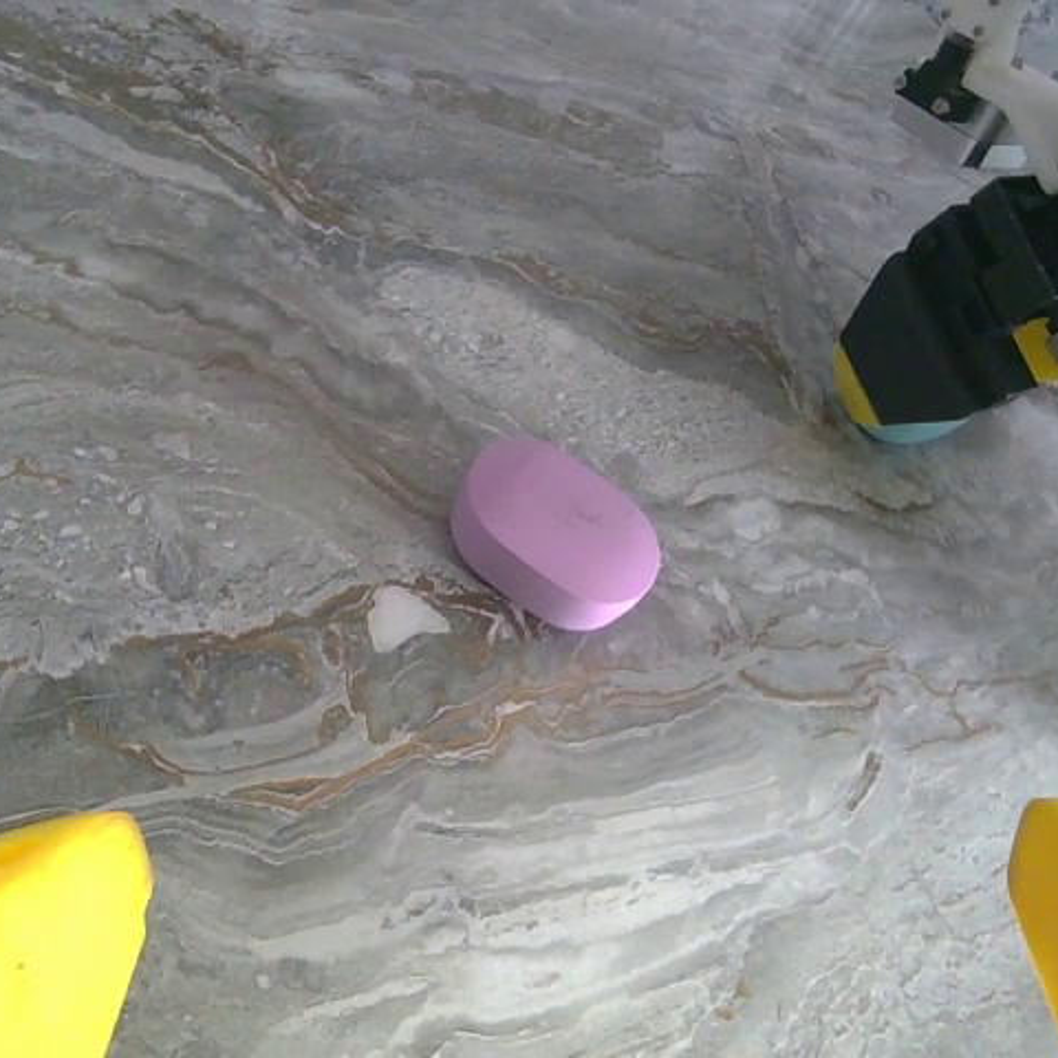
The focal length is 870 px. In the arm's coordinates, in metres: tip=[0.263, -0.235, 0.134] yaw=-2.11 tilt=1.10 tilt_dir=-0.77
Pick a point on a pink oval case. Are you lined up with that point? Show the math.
Pink oval case: pixel (556, 532)
Where the gripper would land if lowered vertically: (348, 985)
Error right in the image ≈ 0.034 m
Error up in the image ≈ 0.107 m
Image right, in the arm's axes = (cos(yaw), sin(yaw)) = (cos(-2.11), sin(-2.11)) = (-0.513, -0.858)
Image up, in the arm's axes = (-sin(yaw), cos(yaw)) = (0.858, -0.513)
Move = error right · image right + error up · image up = 0.034 · (-0.513, -0.858) + 0.107 · (0.858, -0.513) = (0.074, -0.084) m
Target = tip + move = (0.263, -0.235) + (0.074, -0.084) = (0.337, -0.319) m
Length of the move = √(0.074² + (-0.084)²) = 0.112 m
Lined up (within 0.02 m)? 0.112 ≥ 0.02, so no
